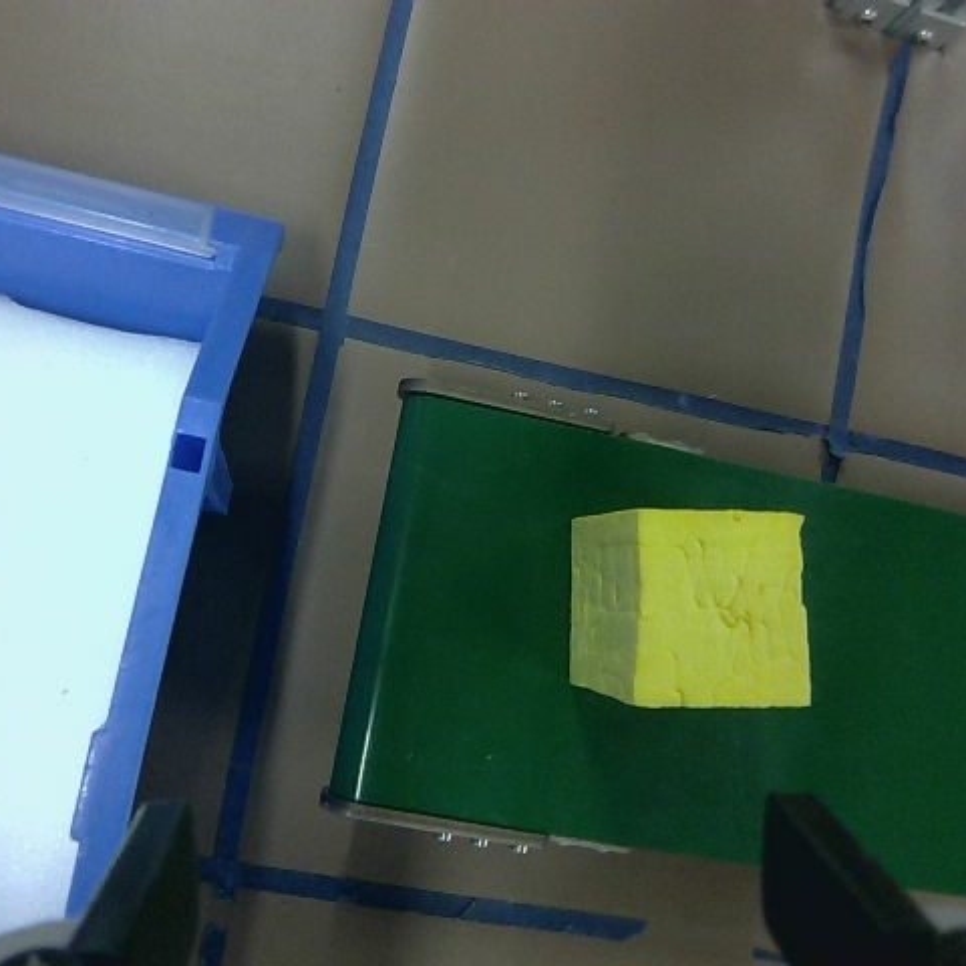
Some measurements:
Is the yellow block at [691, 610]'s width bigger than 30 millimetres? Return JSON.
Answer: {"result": true}
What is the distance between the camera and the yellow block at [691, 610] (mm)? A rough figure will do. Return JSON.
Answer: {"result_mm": 302}
